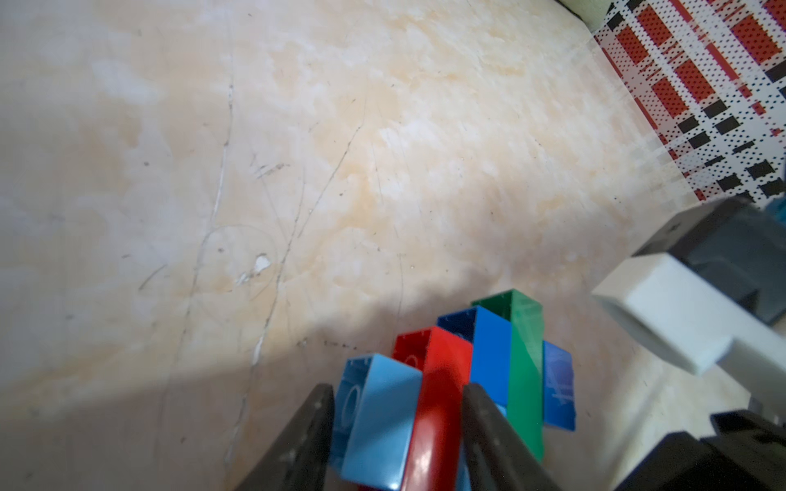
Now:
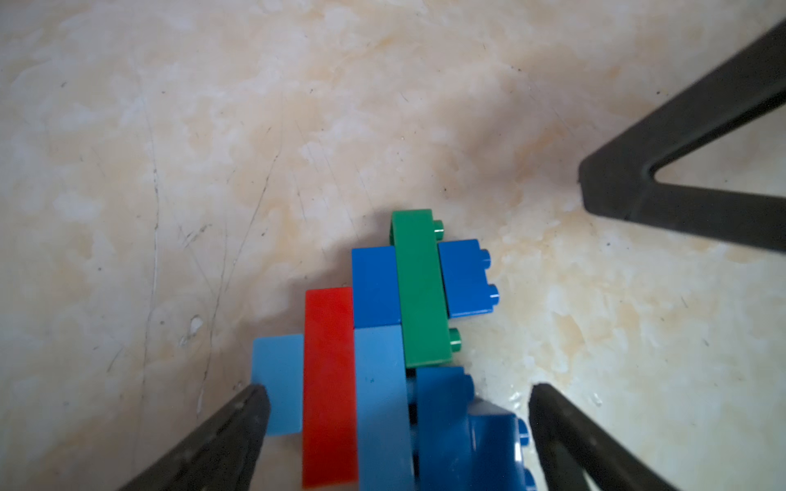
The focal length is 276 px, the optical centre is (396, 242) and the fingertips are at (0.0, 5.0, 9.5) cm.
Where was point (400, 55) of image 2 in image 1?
[462, 92]
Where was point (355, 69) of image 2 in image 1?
[428, 85]
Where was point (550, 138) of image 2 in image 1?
[558, 203]
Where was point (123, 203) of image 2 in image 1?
[188, 103]
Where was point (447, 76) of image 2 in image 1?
[494, 125]
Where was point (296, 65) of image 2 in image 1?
[381, 57]
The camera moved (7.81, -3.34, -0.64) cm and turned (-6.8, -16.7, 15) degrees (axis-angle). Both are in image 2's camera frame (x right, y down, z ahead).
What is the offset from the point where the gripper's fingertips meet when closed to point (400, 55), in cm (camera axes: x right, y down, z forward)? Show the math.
In image 1: (462, 92)
Lens distortion: small
Without the rotation = (462, 92) rotated by (6.8, 16.7, -15) degrees = (509, 1)
Disparity in x = 509 - 400 = 109 px
Pixels from centre = 509 - 396 = 113 px
Depth = (focal length * move right - pixels from centre * move ahead) / disparity = (276 * 7.81 - 113 * (-0.64)) / 109 = (2155.56 - (-72.32)) / 109 = 2227.88 / 109 = 20.4 cm
Right of the camera: about 0.3 cm
Down from the camera: about -13.0 cm
From the fingertips = (right, down, depth) - fingertips = (0.3, -13.0, 20.4) - (0.0, 5.0, 9.5) = (0.3, -18.0, 10.9) cm
Is that point where the fingertips would close? no
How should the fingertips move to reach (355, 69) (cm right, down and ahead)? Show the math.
In image 1: (428, 85)
Lens distortion: small
Without the rotation = (428, 85) rotated by (6.8, 16.7, -15) degrees = (466, 12)
Disparity in x = 466 - 355 = 111 px
Pixels from centre = 466 - 396 = 70 px
Depth = (focal length * move right - pixels from centre * move ahead) / disparity = (276 * 7.81 - 70 * (-0.64)) / 111 = (2155.56 - (-44.8)) / 111 = 2200.36 / 111 = 19.8 cm
Right of the camera: about -3.0 cm
Down from the camera: about -11.7 cm
From the fingertips = (right, down, depth) - fingertips = (-3.0, -11.7, 19.8) - (0.0, 5.0, 9.5) = (-3.0, -16.7, 10.3) cm
Is that point where the fingertips would close? no
